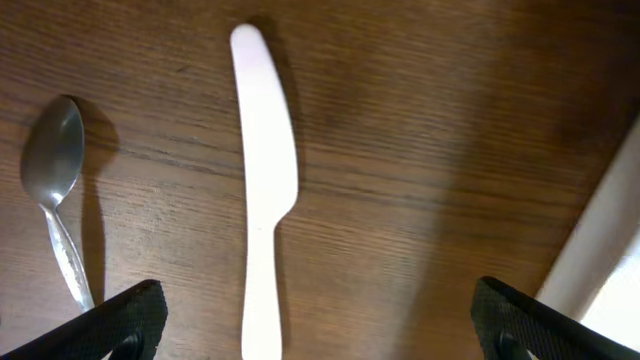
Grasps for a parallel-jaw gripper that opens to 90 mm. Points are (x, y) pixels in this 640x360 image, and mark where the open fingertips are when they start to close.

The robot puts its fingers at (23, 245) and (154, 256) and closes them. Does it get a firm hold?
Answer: No

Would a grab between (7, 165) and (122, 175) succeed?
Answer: Yes

